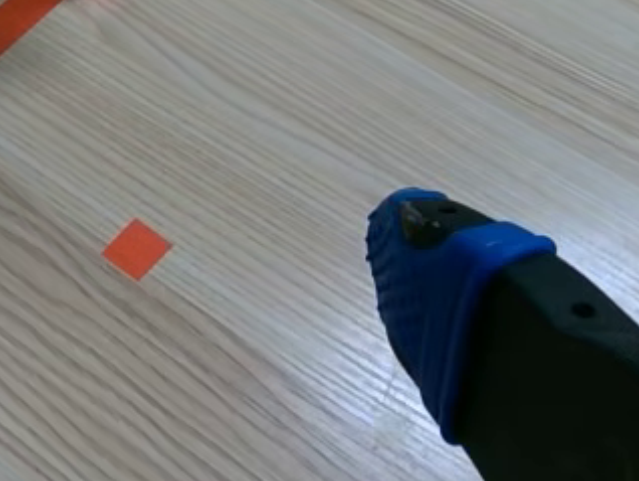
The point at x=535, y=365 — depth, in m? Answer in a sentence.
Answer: The range from the camera to the point at x=535, y=365 is 0.099 m.
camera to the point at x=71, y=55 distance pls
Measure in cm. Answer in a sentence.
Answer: In camera coordinates, the point at x=71, y=55 has a depth of 33.5 cm.
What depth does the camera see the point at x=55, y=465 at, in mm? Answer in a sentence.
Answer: The z-distance from the camera to the point at x=55, y=465 is 262 mm.
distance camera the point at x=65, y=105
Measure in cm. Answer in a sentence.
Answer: The estimated depth of the point at x=65, y=105 from the camera is 32.3 cm.
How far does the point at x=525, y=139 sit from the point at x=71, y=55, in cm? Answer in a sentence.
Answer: The estimated distance from the point at x=525, y=139 to the point at x=71, y=55 is 20.2 cm.
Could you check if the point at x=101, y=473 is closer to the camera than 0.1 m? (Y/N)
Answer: N
